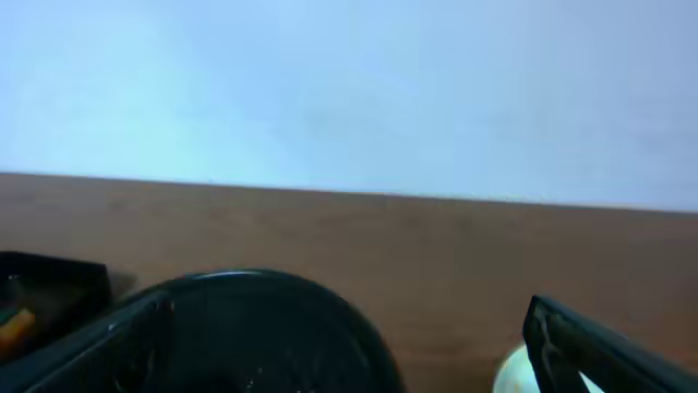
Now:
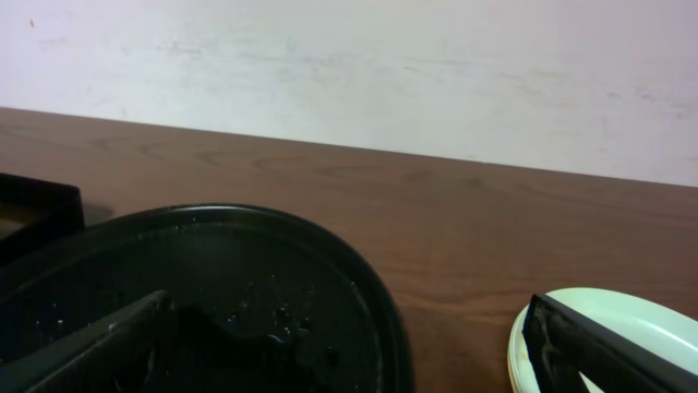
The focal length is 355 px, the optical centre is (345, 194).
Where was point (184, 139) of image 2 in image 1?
[195, 195]
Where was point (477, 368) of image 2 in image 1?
out of view
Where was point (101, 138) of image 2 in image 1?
[119, 200]
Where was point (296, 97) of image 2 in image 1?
[295, 151]
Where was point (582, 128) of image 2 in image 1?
[566, 162]
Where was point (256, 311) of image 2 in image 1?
[271, 376]
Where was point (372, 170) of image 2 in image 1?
[371, 217]
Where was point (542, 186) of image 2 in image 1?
[532, 220]
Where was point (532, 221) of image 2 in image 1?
[522, 260]
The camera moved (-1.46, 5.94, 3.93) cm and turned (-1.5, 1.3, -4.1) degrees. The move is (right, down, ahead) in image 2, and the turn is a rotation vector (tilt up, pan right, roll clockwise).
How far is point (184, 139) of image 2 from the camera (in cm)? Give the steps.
Match in image 1: (195, 195)
Lens distortion: small
Without the rotation = (195, 195) rotated by (1.5, -1.3, 4.1) degrees = (186, 175)
Disparity in y = 175 − 139 = 36 px
Pixels from centre = 175 − 194 = -19 px
Depth = (focal length × move down − pixels from centre × move ahead) / disparity = (355 × 5.94 − (-19) × 3.93) / 36 = (2108.7 − (-74.67)) / 36 = 2183.37 / 36 = 60.6 cm
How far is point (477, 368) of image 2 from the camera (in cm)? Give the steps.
Match in image 1: out of view, so can't triangulate
Depth ≈ 26.6 cm
